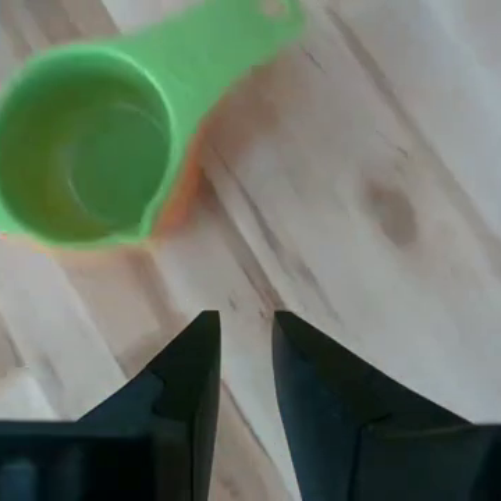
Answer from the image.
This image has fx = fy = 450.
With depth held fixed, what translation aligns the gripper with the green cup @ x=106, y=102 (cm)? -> 5.8 cm left, 5.1 cm up.
